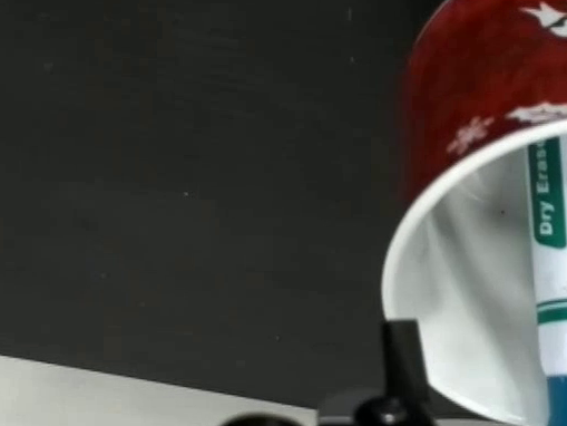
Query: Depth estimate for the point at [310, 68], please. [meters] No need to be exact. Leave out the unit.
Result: 0.26
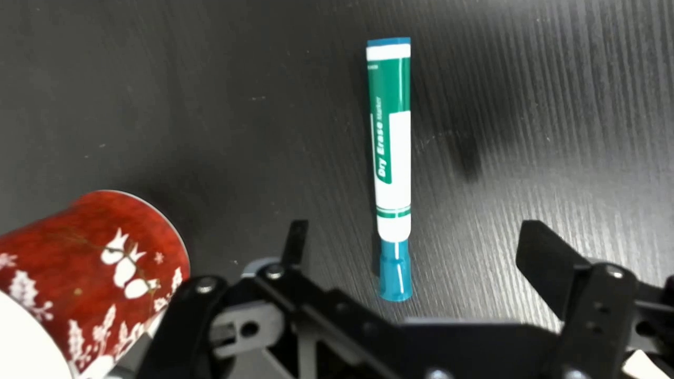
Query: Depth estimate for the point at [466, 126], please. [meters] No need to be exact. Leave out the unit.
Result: 0.19
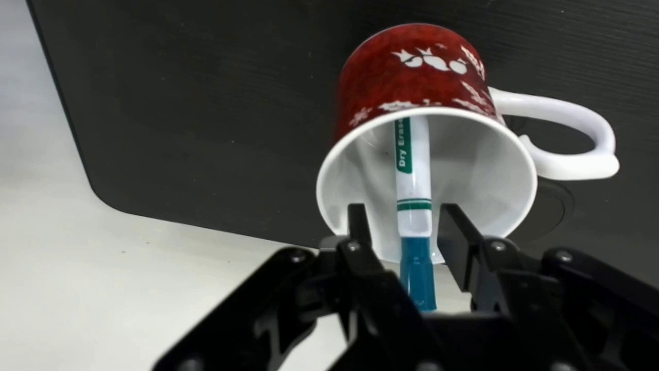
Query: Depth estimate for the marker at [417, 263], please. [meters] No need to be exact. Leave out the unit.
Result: 0.18
